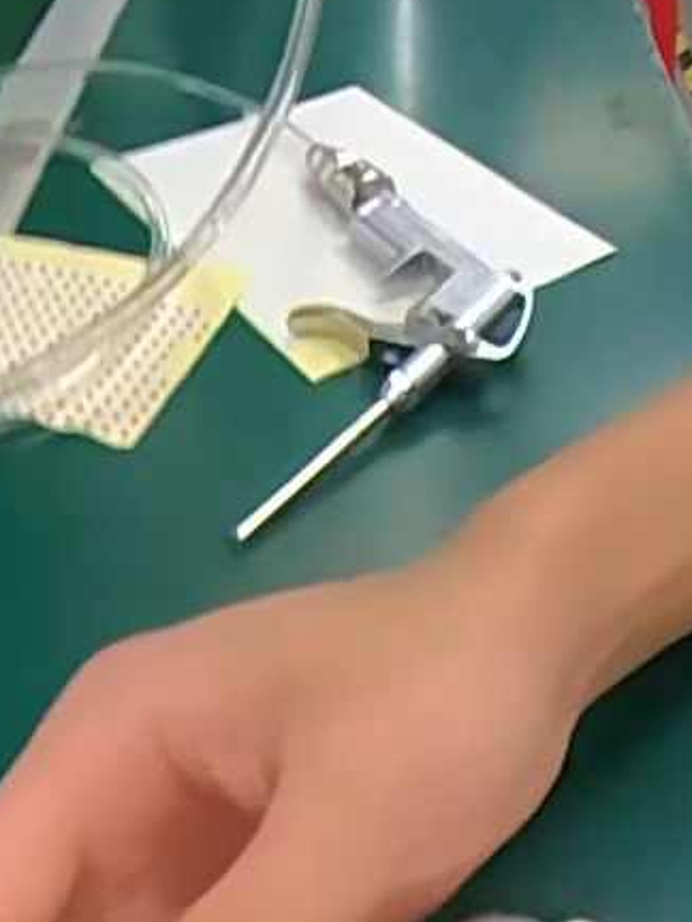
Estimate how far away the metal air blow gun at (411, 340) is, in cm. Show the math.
Opposite edges: (315, 140), (241, 545)
Real size: about 15.1 cm
Size in the image = sqrt((315 - 241)^2 + (545 - 140)^2) = 412 px
Focal length: about 1220 px
Depth = focal length * real size / size in the image = 1220 * 15.1 / 412 = 44.7 cm
